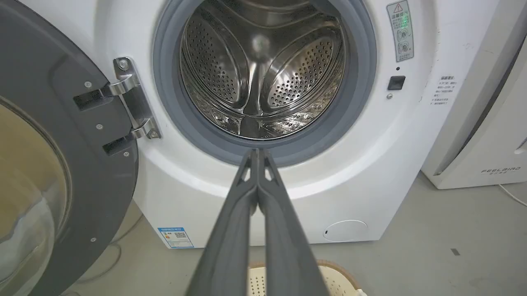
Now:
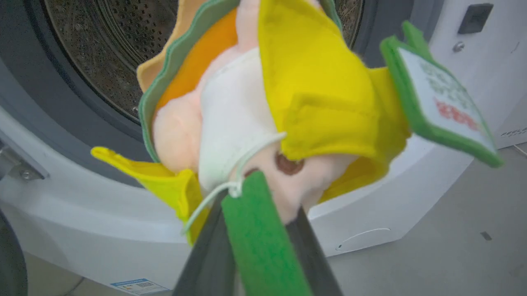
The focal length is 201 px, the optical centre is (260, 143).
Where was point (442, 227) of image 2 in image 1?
[415, 236]
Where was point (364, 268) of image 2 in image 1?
[345, 256]
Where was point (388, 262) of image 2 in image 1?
[365, 255]
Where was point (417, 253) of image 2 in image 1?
[391, 252]
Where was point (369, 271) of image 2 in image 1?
[348, 259]
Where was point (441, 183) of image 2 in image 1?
[398, 186]
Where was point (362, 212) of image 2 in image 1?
[341, 200]
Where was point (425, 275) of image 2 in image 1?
[394, 268]
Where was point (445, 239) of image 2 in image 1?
[416, 245]
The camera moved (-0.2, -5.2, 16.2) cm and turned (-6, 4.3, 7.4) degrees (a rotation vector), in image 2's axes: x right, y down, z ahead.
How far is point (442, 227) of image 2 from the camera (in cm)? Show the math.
Same point in image 1: (415, 236)
Lens distortion: too large to triangulate
Depth by eye ≈ 46.9 cm
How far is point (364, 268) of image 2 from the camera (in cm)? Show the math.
Same point in image 1: (345, 256)
Lens distortion: small
Without the rotation = (345, 256) rotated by (6, -4.3, -7.4) degrees = (336, 217)
Parallax in y = 217 - 268 = -51 px
Pixels from centre = 217 - 143 = 74 px
Depth = (focal length * move down - pixels from centre * move ahead) / parallax = (201 * (-5.2) - 74 * 16.2) / (-51) = (-1045.2 - 1198.8) / (-51) = -2244 / (-51) = 44.0 cm
